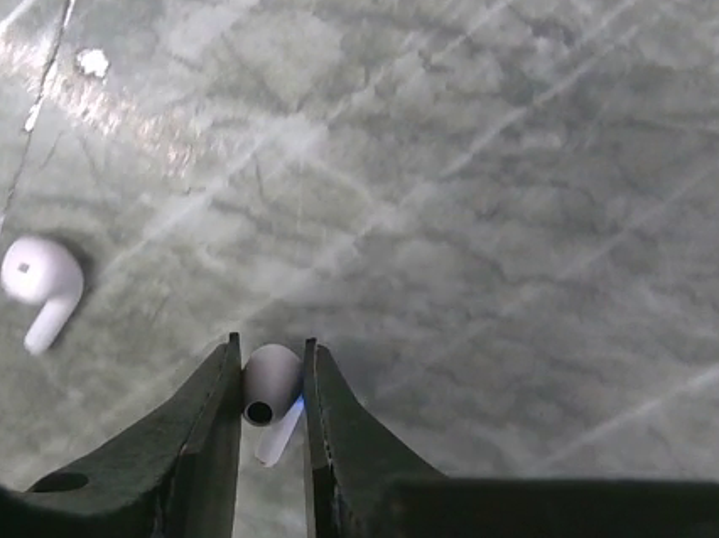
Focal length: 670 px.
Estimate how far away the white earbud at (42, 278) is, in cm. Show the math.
Real size: about 2.4 cm
Edge pixels: (27, 237), (61, 329)
Size in pixels = sqrt((61 - 27)^2 + (329 - 237)^2) = 98 px
Distance = focal length * real size / size in pixels = 670 * 2.4 / 98 = 16.4 cm
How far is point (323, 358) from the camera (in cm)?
13.3
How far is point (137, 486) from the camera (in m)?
0.073
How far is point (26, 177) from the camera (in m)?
0.152
